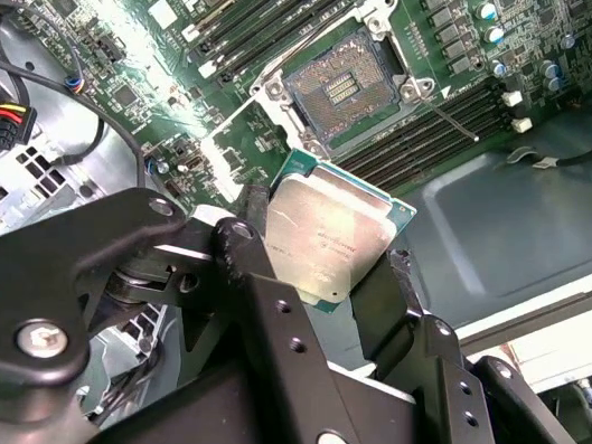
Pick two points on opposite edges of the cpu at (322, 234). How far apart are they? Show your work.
True size ≈ 4.2 cm
Opposite edges: (267, 205), (375, 262)
Size in the image = √((375 − 267)² + (262 − 205)²) = 122 px
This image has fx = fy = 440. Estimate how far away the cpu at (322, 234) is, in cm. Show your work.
Distance from the camera = focal length × true size ÷ size in the image = 440 × 4.2 ÷ 122 = 15.1 cm
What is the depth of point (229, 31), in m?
0.26
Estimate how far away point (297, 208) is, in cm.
13.9
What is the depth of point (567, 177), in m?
0.25
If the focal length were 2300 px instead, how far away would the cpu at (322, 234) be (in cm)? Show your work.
Distance from the camera = focal length × true size ÷ size in the image = 2300 × 4.2 ÷ 122 = 79.2 cm
